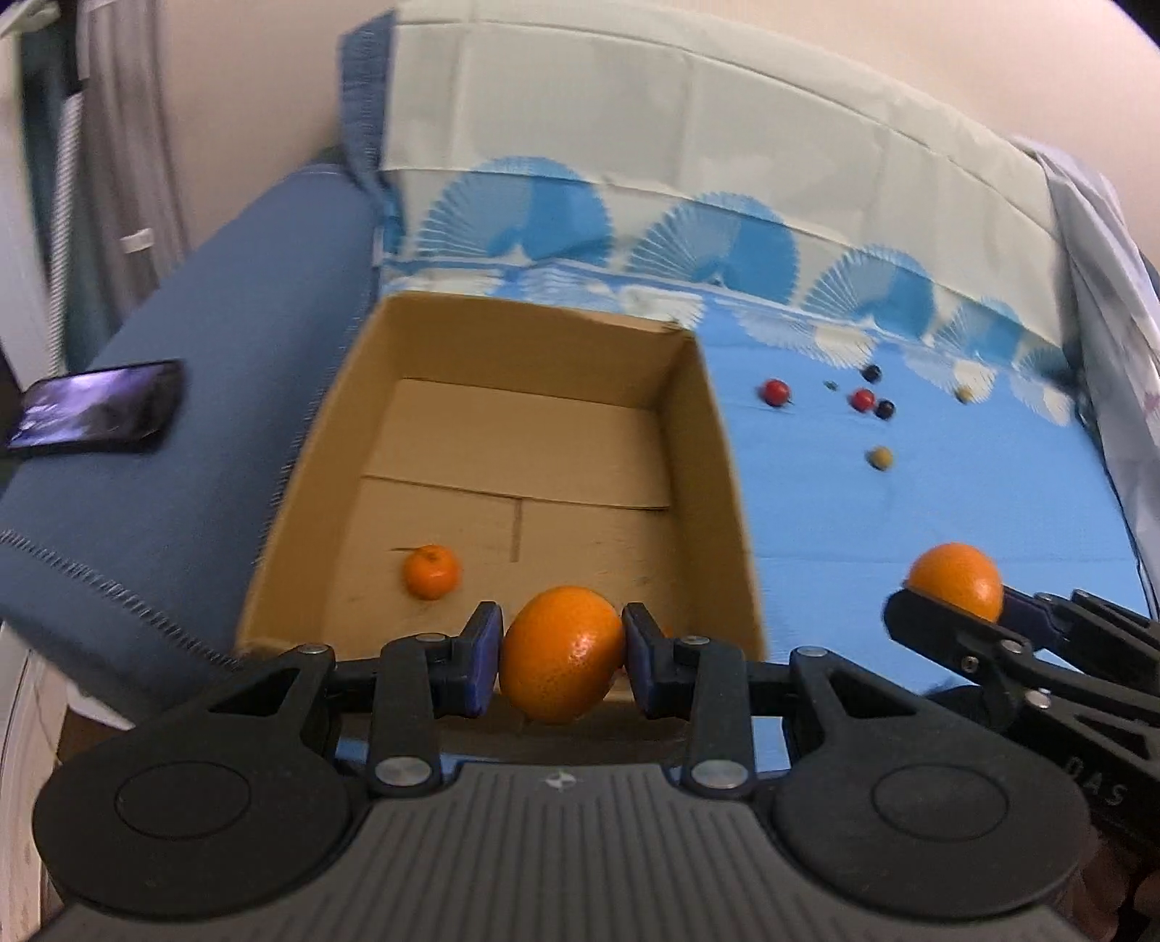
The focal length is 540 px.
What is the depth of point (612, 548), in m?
0.426
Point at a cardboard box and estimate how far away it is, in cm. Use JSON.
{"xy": [557, 446], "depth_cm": 49.1}
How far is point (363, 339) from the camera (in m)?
0.395
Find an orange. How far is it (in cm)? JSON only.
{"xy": [562, 652], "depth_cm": 12.7}
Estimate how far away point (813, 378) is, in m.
0.664
